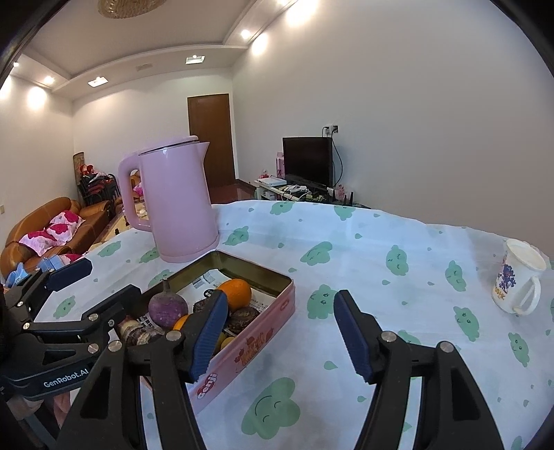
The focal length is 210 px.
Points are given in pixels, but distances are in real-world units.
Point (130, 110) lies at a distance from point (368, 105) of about four hundred seventeen centimetres.
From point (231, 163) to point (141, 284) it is four hundred thirty-three centimetres.
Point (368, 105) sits one hundred twenty-six centimetres from the camera.
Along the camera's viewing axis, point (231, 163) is four hundred twenty-three centimetres out.
